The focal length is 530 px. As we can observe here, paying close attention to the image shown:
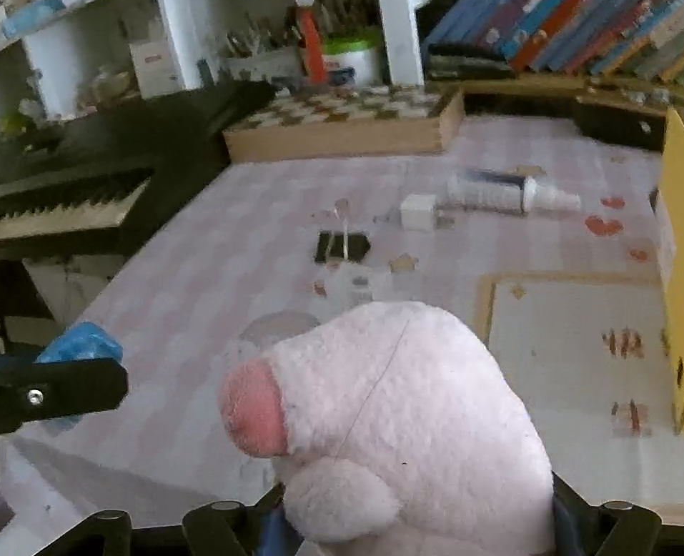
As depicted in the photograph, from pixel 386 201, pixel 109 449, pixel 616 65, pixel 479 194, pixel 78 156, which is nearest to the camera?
pixel 109 449

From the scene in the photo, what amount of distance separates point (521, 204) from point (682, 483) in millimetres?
283

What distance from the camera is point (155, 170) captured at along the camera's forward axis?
67.6cm

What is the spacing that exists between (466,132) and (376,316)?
1.895 feet

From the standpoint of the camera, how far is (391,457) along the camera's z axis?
0.097 meters

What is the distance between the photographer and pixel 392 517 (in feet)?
0.308

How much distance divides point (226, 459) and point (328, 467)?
0.221m

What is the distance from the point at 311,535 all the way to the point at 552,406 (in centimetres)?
22.2

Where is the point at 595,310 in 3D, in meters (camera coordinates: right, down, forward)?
(0.173, 0.019, 0.336)

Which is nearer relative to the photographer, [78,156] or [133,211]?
[133,211]

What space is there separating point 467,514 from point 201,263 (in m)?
0.436

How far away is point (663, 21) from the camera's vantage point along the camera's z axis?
58.5 centimetres

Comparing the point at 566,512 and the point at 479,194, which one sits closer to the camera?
the point at 566,512

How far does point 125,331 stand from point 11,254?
443 millimetres

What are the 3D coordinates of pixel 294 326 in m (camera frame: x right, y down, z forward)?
(-0.035, 0.034, 0.385)

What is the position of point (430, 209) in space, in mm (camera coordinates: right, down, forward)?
(73, -58, 441)

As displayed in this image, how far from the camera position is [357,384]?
10.3 cm

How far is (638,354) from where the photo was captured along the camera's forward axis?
11.57 inches

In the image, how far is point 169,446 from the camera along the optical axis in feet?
1.033

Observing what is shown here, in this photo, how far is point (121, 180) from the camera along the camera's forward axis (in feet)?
2.327

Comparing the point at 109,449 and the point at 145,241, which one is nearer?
the point at 109,449

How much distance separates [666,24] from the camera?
586 mm

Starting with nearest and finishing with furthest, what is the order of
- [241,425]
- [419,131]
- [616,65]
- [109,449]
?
[241,425] < [109,449] < [419,131] < [616,65]
